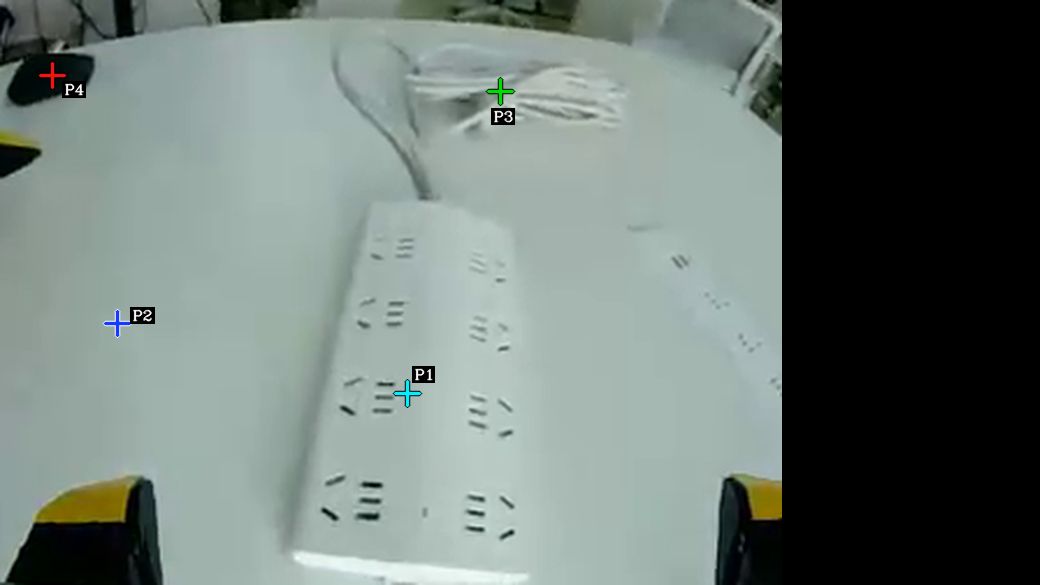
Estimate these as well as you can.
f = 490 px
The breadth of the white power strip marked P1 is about 9 cm.
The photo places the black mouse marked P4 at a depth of 34 cm.
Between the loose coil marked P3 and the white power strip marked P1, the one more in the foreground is the white power strip.
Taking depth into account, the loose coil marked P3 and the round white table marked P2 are 34 cm apart.
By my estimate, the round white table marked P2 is 22 cm from the camera.
